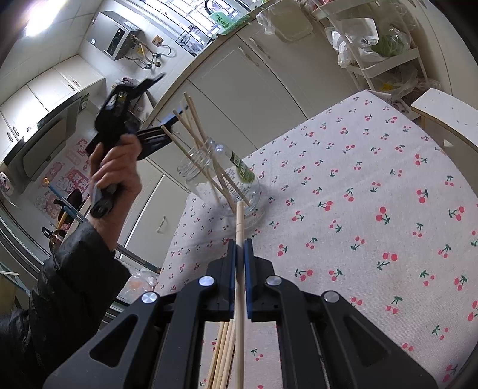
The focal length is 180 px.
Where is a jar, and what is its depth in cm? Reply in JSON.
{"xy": [214, 157], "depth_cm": 23.3}
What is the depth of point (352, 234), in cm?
14.5
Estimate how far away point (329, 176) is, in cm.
20.7
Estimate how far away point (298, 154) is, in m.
0.279
